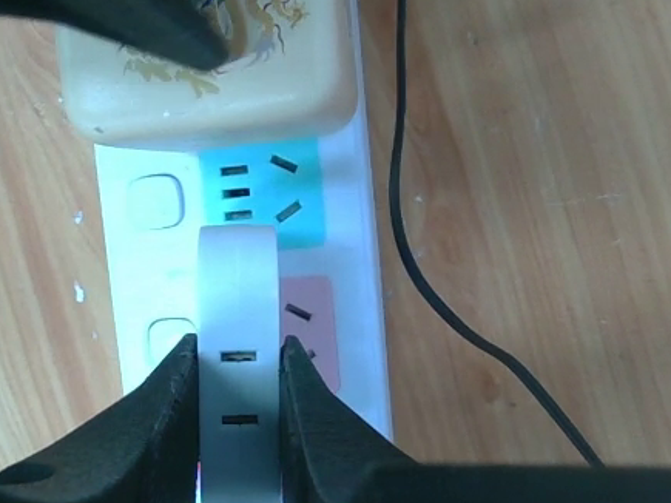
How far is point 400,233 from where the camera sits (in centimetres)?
21.2

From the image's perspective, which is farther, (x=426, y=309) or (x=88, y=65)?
(x=426, y=309)

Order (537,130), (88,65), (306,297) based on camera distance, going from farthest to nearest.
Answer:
(537,130) > (306,297) > (88,65)

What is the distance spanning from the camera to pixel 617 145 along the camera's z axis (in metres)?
0.20

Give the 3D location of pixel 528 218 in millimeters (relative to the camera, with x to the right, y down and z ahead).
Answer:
(58, -10, 209)

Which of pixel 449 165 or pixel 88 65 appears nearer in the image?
pixel 88 65

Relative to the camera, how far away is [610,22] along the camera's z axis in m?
0.20

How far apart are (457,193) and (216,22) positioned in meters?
0.11

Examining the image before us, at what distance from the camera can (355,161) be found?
6.77 inches

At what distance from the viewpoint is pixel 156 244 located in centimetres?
18.1

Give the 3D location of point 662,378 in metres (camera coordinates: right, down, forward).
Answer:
(0.098, 0.039, 0.209)

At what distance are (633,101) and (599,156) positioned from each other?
1.8 centimetres

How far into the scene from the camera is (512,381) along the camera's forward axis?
21.4 cm

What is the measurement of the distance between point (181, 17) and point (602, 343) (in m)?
0.17

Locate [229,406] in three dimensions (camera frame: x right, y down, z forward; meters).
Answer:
(-0.021, 0.031, 0.129)

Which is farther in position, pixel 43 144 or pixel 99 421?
pixel 43 144

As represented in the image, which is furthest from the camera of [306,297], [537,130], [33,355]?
[33,355]

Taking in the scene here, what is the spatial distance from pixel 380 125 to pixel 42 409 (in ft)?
0.51

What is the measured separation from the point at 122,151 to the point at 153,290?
4.0cm

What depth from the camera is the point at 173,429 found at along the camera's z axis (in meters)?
0.09

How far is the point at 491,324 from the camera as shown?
213mm

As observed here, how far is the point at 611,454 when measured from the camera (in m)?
0.21

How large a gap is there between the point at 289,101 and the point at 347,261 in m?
0.06
